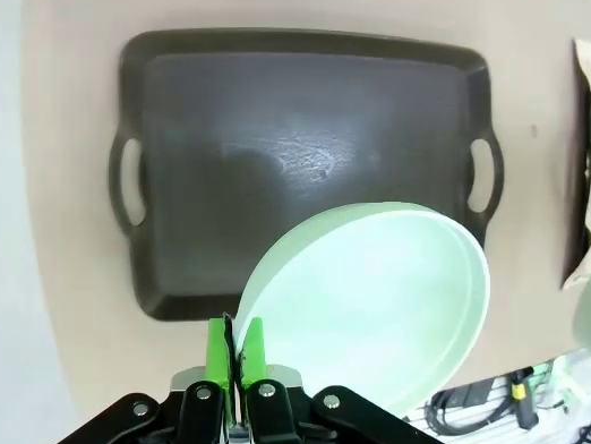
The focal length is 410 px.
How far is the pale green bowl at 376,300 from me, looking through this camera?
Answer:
18.7 centimeters
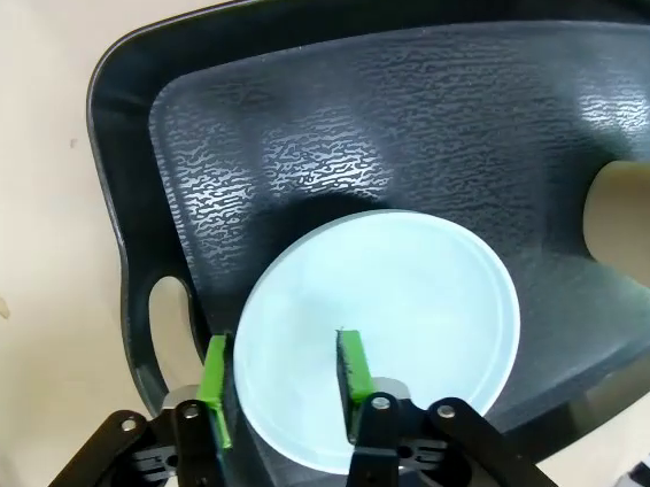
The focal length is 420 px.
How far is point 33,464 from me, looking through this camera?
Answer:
19.6 centimeters
